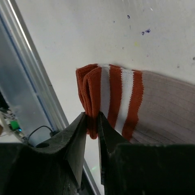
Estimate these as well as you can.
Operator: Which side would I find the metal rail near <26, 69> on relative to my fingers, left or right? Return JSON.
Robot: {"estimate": "left"}
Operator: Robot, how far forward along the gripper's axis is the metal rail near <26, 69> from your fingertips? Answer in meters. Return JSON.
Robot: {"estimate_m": 0.147}
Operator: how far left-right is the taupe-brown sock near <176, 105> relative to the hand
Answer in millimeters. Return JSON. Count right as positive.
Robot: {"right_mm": 58}
